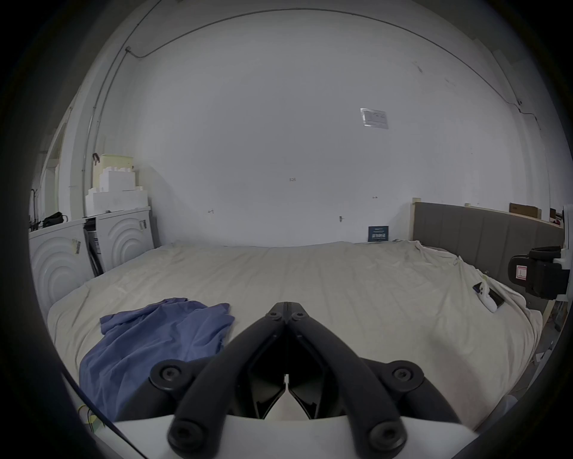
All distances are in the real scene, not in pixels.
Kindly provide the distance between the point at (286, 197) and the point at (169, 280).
0.888 meters

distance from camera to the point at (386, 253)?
0.854 meters

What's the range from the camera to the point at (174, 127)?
1.106 meters

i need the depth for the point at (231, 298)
0.522 meters

